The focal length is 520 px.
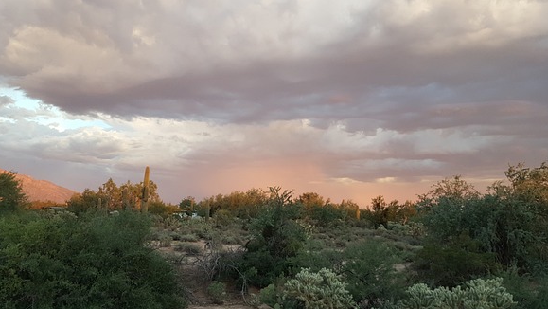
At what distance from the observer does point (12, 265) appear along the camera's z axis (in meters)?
9.56

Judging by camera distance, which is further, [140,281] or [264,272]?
[264,272]

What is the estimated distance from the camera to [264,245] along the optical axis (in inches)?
634

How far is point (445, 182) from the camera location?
81.0ft

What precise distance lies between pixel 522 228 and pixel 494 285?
10213mm

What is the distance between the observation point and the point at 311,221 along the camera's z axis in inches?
1459

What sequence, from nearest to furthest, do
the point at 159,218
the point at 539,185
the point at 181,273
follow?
the point at 181,273, the point at 539,185, the point at 159,218

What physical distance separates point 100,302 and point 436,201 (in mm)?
15370

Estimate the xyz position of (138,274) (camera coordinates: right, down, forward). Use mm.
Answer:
(-2816, 2491, 10805)

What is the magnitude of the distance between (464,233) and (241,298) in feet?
25.9

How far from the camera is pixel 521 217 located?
18.4 metres

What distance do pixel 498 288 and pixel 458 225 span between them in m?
10.1

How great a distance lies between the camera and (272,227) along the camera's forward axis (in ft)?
53.6

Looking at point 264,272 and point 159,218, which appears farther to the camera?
point 159,218

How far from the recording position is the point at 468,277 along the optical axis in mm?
12679

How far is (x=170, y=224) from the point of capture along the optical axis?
33.8m

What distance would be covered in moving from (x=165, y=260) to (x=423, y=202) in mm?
13602

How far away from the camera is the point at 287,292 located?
984cm

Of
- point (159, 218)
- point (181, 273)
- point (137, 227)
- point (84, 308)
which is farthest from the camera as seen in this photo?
point (159, 218)

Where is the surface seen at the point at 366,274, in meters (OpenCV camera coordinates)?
(1.92, 2.48, 10.81)

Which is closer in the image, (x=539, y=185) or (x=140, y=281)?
(x=140, y=281)

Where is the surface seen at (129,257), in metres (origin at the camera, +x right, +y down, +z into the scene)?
(-2.99, 2.12, 10.71)

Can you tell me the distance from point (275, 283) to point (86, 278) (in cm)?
487
